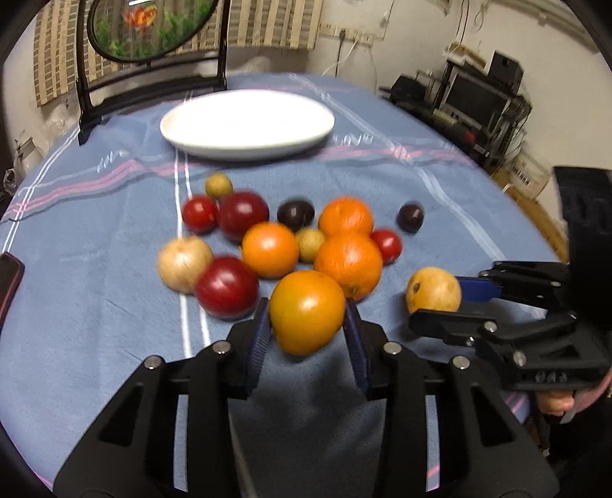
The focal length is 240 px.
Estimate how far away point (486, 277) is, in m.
0.129
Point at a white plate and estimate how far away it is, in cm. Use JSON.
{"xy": [239, 125], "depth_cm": 32.1}
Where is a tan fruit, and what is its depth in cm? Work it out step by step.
Location: (311, 239)
Edge pixels: (299, 256), (315, 229)
Apparent span = √((315 - 299)² + (256 - 229)²) = 31 px
Real span ≈ 2.3 cm
Distance from the camera = focal length · real span / apparent span = 240 · 2.3 / 31 = 17.8 cm
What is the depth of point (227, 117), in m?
0.339
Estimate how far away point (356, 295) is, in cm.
14.6
